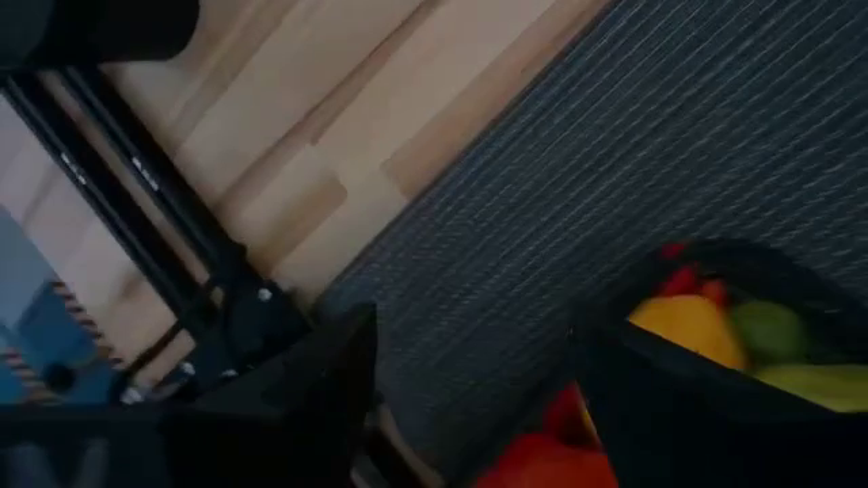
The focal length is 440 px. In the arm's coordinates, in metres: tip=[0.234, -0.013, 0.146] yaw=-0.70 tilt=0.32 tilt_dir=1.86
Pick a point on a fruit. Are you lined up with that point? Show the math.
Fruit: at (766, 324)
Spot straight below the gripper: (526, 234)
Error right in the image ≈ 0.107 m
Error up in the image ≈ -0.028 m
Image right, in the arm's axes = (cos(yaw), sin(yaw)) = (cos(-0.70), sin(-0.70)) = (0.765, -0.644)
Image up, in the arm's axes = (-sin(yaw), cos(yaw)) = (0.644, 0.765)
Move = error right × image right + error up × image up = 0.107 × (0.765, -0.644) + (-0.028) × (0.644, 0.765) = (0.064, -0.090) m
New position = tip + move = (0.234, -0.013) + (0.064, -0.090) = (0.298, -0.103) m
Length of the move = √(0.064² + (-0.090)²) = 0.110 m
Lined up (within 0.02 m)? 0.110 ≥ 0.02, so no
